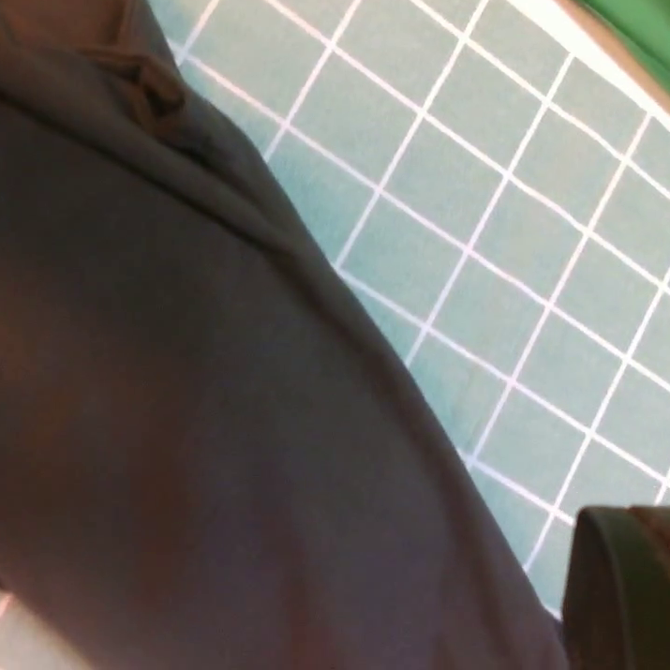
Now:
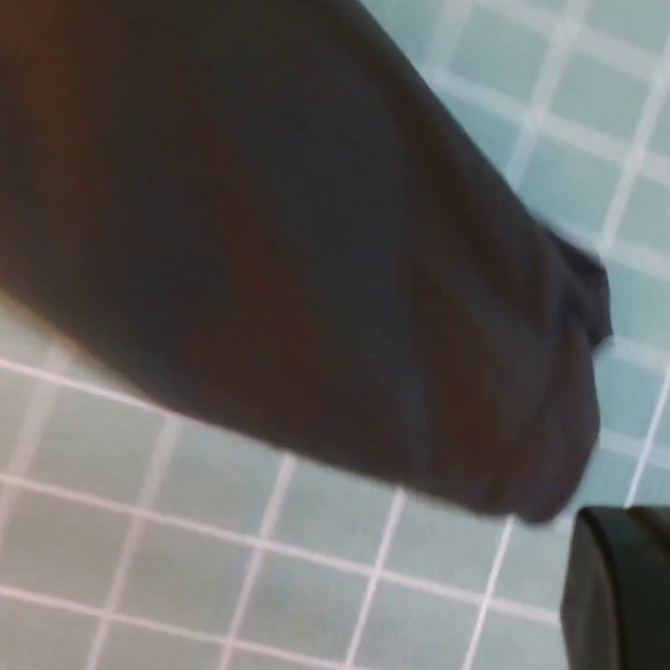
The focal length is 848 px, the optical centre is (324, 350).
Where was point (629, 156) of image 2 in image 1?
hidden
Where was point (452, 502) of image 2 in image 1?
out of view
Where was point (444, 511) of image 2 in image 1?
out of view
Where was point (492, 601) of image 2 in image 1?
out of view
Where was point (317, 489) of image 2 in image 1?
out of view
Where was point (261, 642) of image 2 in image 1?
out of view
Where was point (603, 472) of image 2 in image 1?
out of view
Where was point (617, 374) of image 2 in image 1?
out of view
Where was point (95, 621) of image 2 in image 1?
out of view
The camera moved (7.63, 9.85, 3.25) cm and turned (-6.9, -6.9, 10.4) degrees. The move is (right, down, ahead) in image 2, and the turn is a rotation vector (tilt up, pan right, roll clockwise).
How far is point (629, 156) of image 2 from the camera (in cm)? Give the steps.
Same point in image 1: hidden, so can't triangulate
Depth ≈ 36.4 cm
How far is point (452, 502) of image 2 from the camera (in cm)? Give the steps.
Same point in image 1: out of view, so can't triangulate
Depth ≈ 34.9 cm
